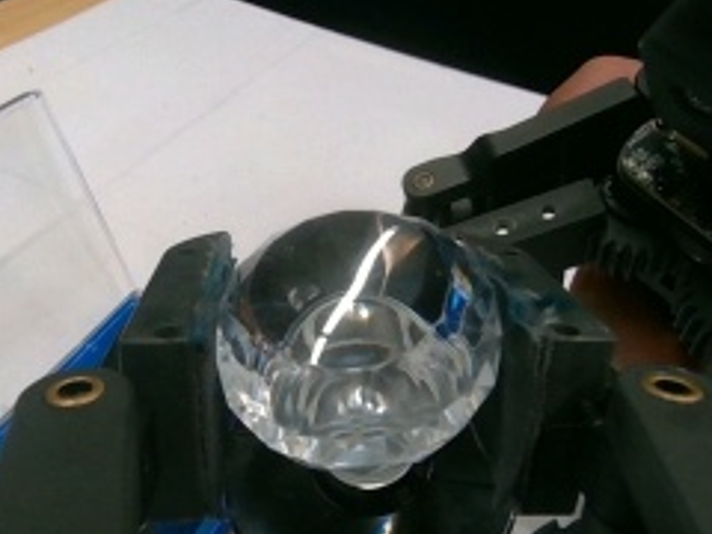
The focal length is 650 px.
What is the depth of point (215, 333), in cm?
9.0
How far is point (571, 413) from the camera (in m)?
0.084
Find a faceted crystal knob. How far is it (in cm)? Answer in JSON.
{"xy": [357, 327], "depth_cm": 8.7}
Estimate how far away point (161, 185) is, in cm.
33.6
